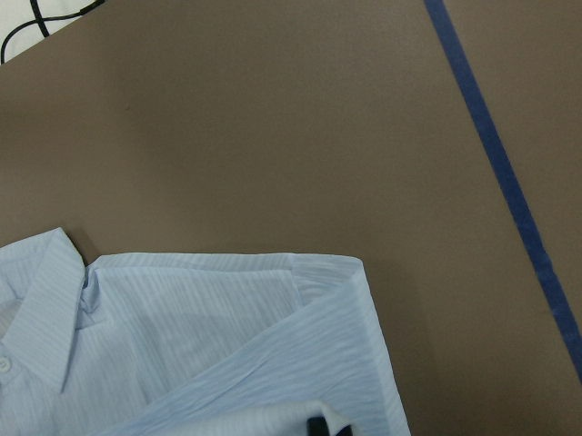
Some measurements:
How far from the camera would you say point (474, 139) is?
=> 25.4 centimeters
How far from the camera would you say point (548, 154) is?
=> 24.4 centimeters
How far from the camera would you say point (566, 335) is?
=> 24.3 centimeters
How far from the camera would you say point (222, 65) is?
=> 29.0 centimeters
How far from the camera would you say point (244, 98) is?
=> 28.6 centimeters
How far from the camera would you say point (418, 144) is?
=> 26.1 centimeters
